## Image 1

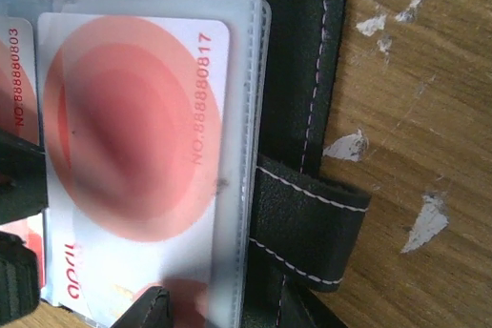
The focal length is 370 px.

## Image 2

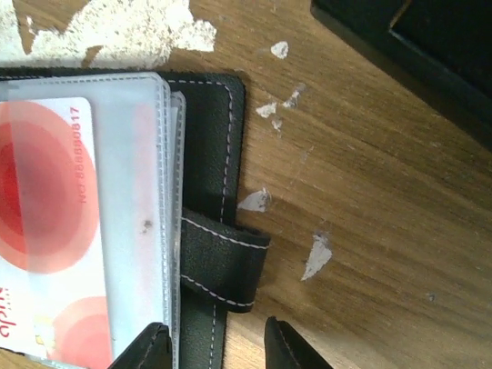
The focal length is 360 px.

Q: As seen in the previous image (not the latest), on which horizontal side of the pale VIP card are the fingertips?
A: Right
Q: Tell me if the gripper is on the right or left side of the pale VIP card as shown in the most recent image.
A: Right
